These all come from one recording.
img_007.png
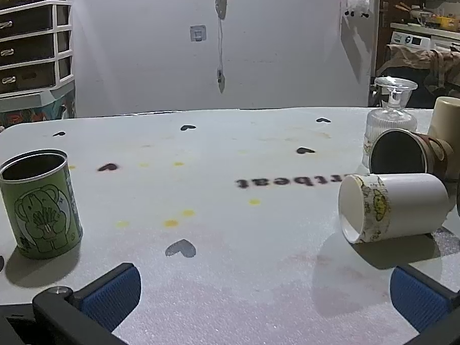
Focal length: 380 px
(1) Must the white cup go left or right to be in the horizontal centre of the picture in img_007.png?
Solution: left
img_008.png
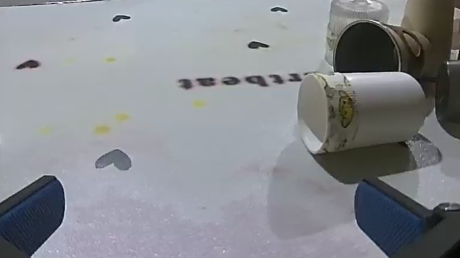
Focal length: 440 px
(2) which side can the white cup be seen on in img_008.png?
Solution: right
